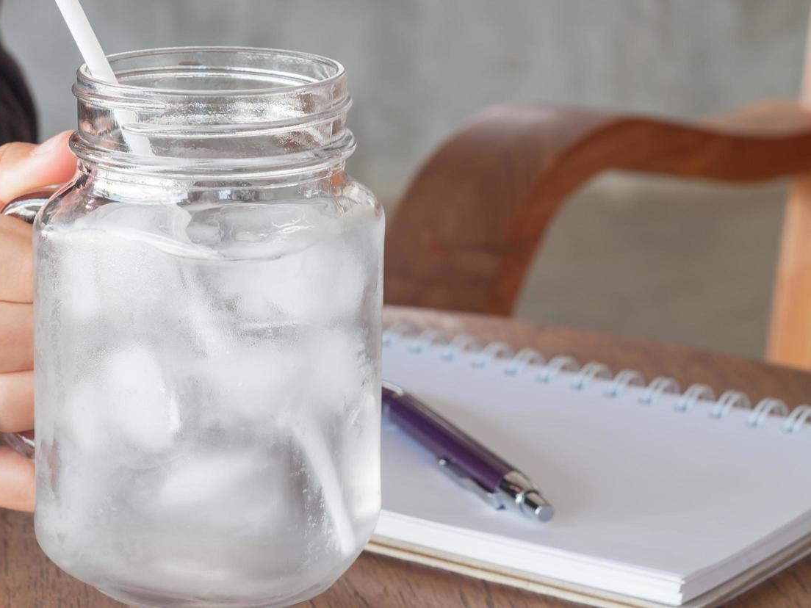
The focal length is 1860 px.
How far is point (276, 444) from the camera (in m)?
0.471
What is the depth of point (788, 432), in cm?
65.7
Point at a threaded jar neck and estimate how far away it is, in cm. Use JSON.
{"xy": [216, 114], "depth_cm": 47.3}
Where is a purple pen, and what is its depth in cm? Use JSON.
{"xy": [466, 456], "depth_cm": 60.1}
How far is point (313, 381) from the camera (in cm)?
47.4
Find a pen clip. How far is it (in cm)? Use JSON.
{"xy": [470, 484], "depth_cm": 59.5}
